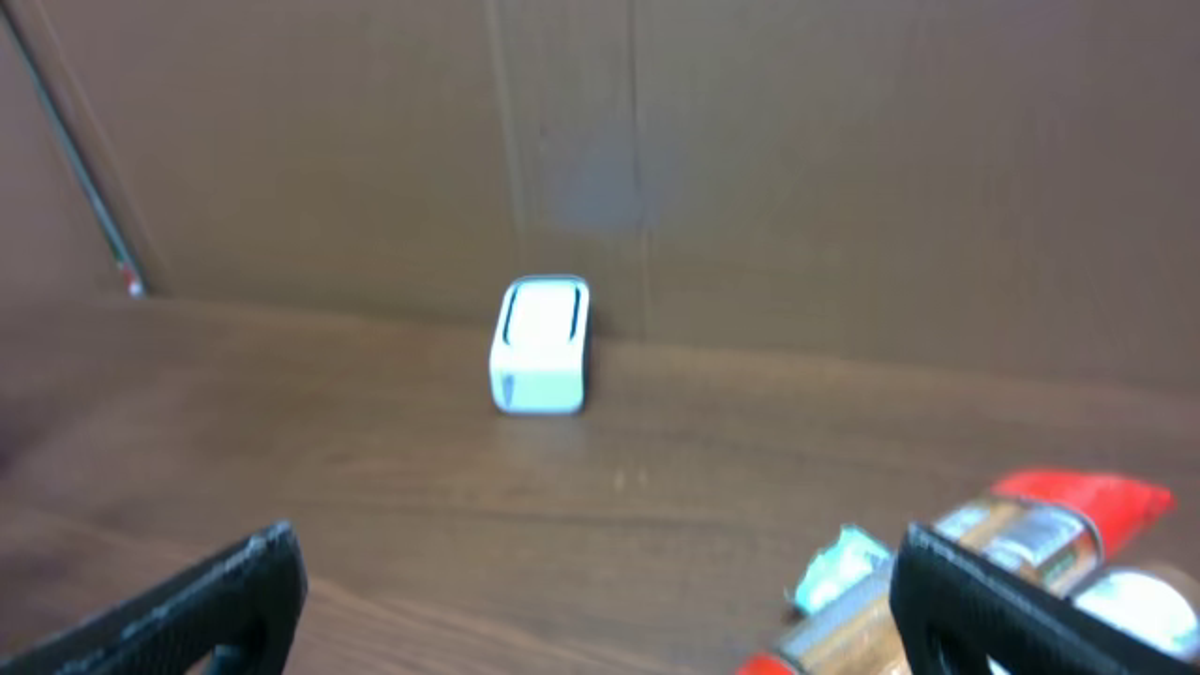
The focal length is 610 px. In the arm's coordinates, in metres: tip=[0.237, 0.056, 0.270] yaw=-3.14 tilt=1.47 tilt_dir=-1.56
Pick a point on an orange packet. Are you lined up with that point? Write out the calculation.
Orange packet: pixel (1022, 540)
Spot straight below the gripper: below the picture
Error right in the picture: about 0.221 m
Error up in the picture: about 0.169 m
Picture right, in the arm's axes = (cos(yaw), sin(yaw)) = (cos(-3.14), sin(-3.14)) = (-1.000, -0.002)
Picture up, in the arm's axes = (-sin(yaw), cos(yaw)) = (0.002, -1.000)
Move = error right * picture right + error up * picture up = 0.221 * (-1.000, -0.002) + 0.169 * (0.002, -1.000) = (-0.221, -0.169) m
Goal = tip + move = (0.237, 0.056) + (-0.221, -0.169) = (0.016, -0.113) m
Distance to move = sqrt((-0.221)^2 + (-0.169)^2) = 0.278 m
Lined up (within 0.02 m)? 0.278 >= 0.02, so no
